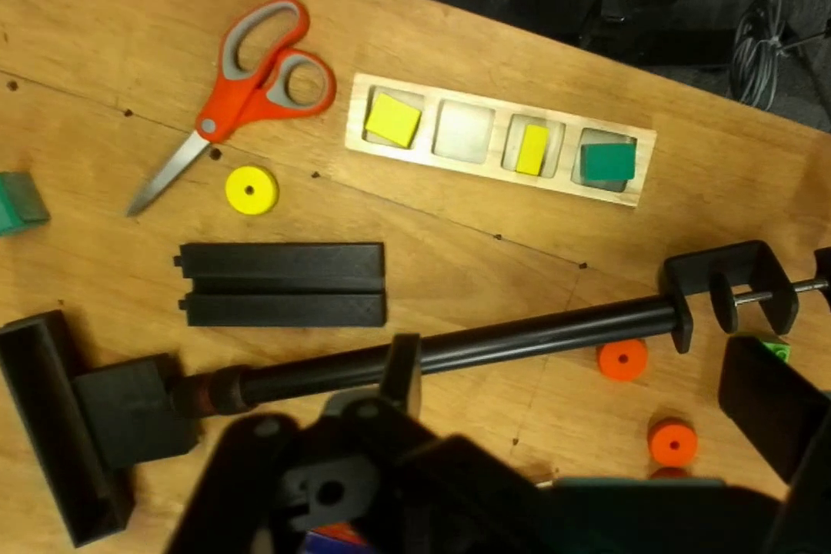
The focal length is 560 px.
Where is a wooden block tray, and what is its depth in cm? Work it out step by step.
Location: (461, 160)
Opposite edges: (349, 109), (647, 169)
Span in the image = sqrt((647 - 349)^2 + (169 - 109)^2) = 304 px
True span: about 21.4 cm
Depth = focal length * true span / span in the image = 560 * 21.4 / 304 = 39.4 cm
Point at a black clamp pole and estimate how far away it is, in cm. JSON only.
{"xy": [542, 338], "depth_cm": 40.1}
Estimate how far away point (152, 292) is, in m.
0.450
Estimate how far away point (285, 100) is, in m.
0.404
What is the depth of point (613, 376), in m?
0.431
